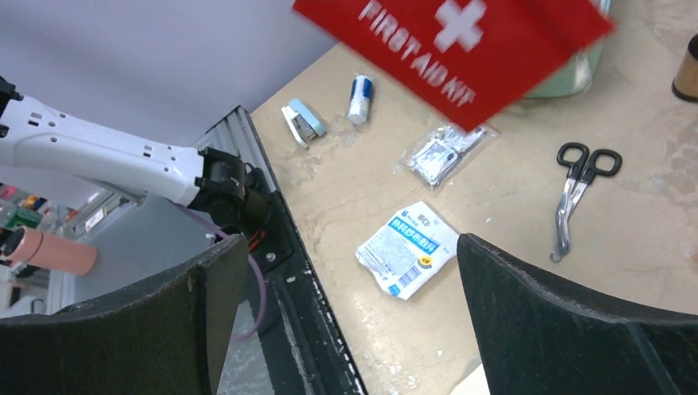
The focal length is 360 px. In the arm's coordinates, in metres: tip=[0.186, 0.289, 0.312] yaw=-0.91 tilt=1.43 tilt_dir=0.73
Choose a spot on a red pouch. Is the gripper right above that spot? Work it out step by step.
Red pouch: at (471, 51)
Spot straight below the gripper: (476, 339)
Offset right in the image ~ 0.063 m
Offset up in the image ~ 0.164 m
Image right, in the arm's axes = (cos(yaw), sin(yaw)) = (cos(-0.91), sin(-0.91)) = (0.614, -0.790)
Image up, in the arm's axes = (-sin(yaw), cos(yaw)) = (0.790, 0.614)
Move = offset right * image right + offset up * image up = 0.063 * (0.614, -0.790) + 0.164 * (0.790, 0.614) = (0.168, 0.051) m
Target = tip + move = (0.186, 0.289) + (0.168, 0.051) = (0.354, 0.340) m
Distance to move = sqrt(0.168**2 + 0.051**2) = 0.176 m
Lined up (within 0.02 m)? 0.176 >= 0.02, so no
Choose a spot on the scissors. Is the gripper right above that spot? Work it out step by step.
Scissors: at (583, 172)
Spot straight below the gripper: (476, 339)
Offset right in the image ~ 0.149 m
Offset up in the image ~ 0.168 m
Image right, in the arm's axes = (cos(yaw), sin(yaw)) = (cos(-0.91), sin(-0.91)) = (0.614, -0.790)
Image up, in the arm's axes = (-sin(yaw), cos(yaw)) = (0.790, 0.614)
Move = offset right * image right + offset up * image up = 0.149 * (0.614, -0.790) + 0.168 * (0.790, 0.614) = (0.224, -0.015) m
Target = tip + move = (0.186, 0.289) + (0.224, -0.015) = (0.410, 0.274) m
Distance to move = sqrt(0.224**2 + (-0.015)**2) = 0.225 m
Lined up (within 0.02 m)? 0.225 >= 0.02, so no
